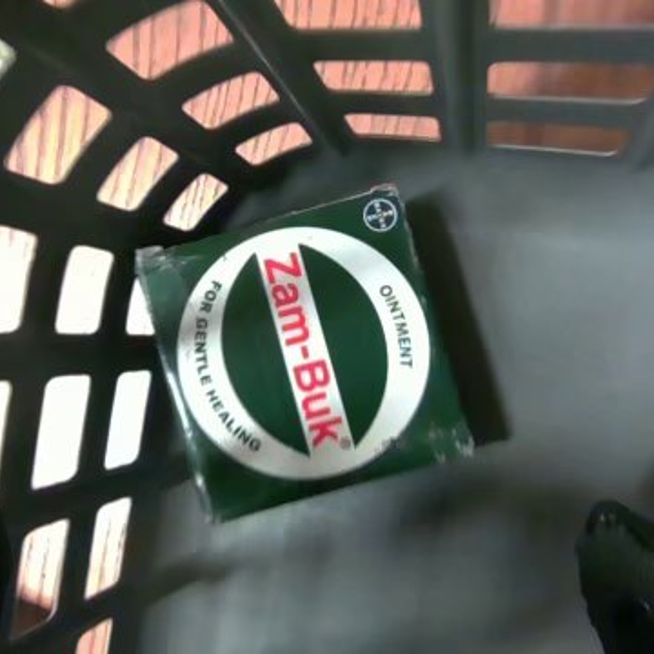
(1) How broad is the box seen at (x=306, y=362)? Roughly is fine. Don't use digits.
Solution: six centimetres
